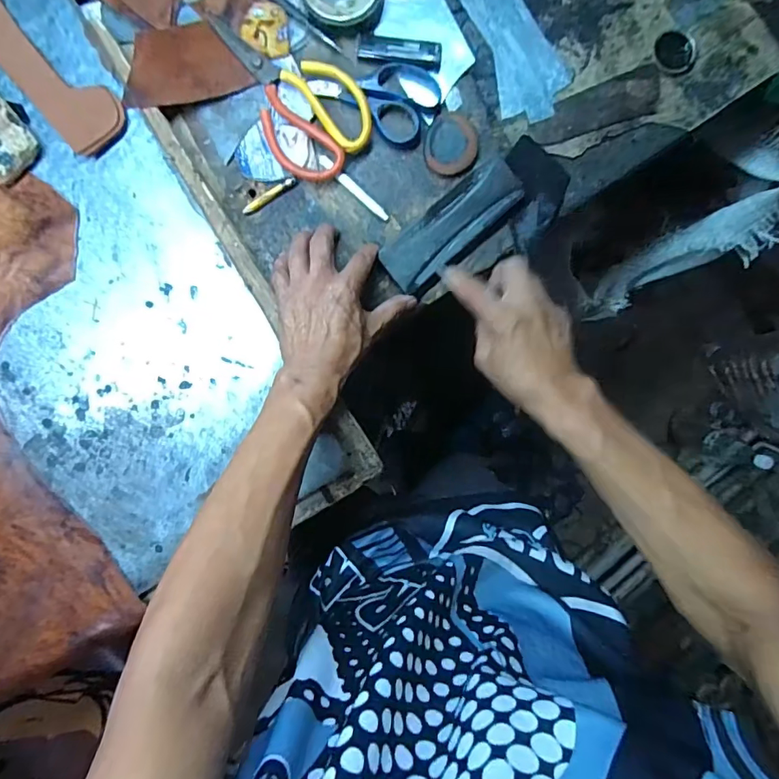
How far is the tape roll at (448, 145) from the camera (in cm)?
46.4
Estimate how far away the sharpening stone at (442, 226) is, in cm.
46.6
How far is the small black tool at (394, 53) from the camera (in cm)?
45.5
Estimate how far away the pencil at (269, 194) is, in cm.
46.7
